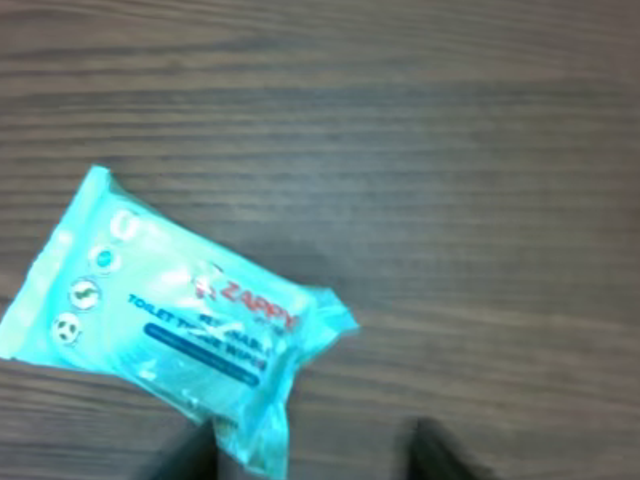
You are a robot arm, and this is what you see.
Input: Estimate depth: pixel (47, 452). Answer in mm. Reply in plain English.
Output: By my estimate, pixel (47, 452) is 216 millimeters from the camera.
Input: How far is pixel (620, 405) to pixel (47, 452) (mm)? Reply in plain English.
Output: In the real scene, pixel (620, 405) and pixel (47, 452) are separated by 262 millimeters, point to point.
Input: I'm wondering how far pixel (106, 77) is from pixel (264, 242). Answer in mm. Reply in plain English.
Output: The Euclidean distance from pixel (264, 242) to pixel (106, 77) measures 106 millimeters.
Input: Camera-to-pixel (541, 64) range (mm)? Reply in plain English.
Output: Pixel (541, 64) sits 264 millimeters from the camera.
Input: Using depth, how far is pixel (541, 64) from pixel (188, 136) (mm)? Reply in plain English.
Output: The distance from pixel (541, 64) to pixel (188, 136) is 179 millimeters.
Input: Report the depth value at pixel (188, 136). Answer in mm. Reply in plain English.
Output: In this image, the depth of pixel (188, 136) is roughly 239 millimeters.
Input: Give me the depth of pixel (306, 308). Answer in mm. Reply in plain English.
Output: Along the camera's viewing axis, pixel (306, 308) is 211 millimeters out.
